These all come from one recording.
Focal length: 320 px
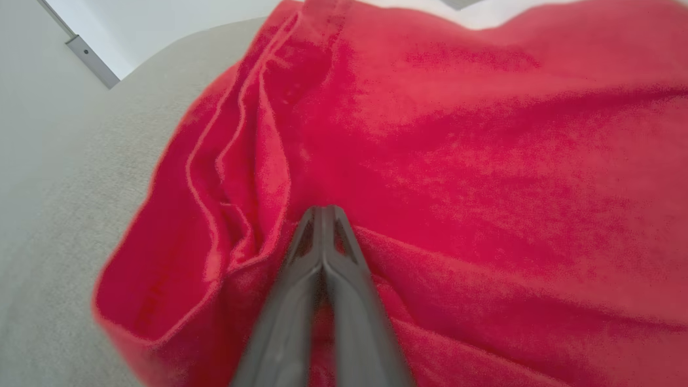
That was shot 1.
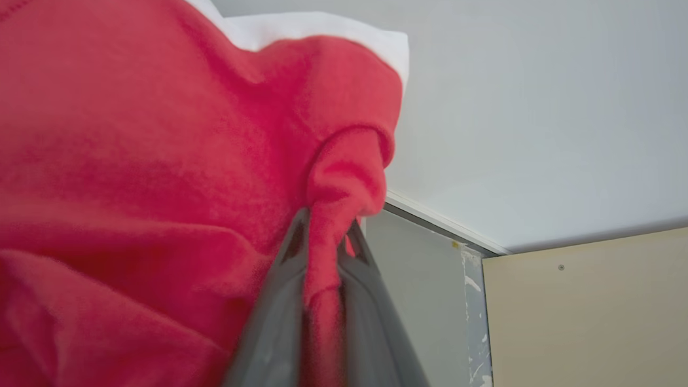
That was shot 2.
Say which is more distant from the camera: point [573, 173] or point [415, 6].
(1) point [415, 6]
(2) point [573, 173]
2
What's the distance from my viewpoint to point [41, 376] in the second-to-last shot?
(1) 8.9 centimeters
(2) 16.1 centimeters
2
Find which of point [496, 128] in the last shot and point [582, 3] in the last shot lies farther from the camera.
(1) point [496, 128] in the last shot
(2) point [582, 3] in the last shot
1
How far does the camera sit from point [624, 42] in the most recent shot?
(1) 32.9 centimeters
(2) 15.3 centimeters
1
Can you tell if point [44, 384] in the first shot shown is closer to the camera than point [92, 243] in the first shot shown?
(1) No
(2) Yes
2
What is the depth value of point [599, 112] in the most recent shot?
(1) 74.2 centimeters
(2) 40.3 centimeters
2
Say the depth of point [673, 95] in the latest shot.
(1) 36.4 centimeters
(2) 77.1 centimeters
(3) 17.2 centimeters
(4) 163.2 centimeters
1
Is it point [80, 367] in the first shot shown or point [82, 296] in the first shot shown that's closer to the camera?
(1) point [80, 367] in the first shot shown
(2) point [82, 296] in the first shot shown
1
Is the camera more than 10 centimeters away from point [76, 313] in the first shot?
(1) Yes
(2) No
1
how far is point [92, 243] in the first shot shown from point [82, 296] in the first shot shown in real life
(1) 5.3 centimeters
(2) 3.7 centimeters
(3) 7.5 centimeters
2
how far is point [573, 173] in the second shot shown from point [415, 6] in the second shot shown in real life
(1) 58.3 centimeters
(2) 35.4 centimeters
2
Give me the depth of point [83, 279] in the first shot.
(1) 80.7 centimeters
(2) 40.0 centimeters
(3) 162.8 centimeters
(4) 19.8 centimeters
4
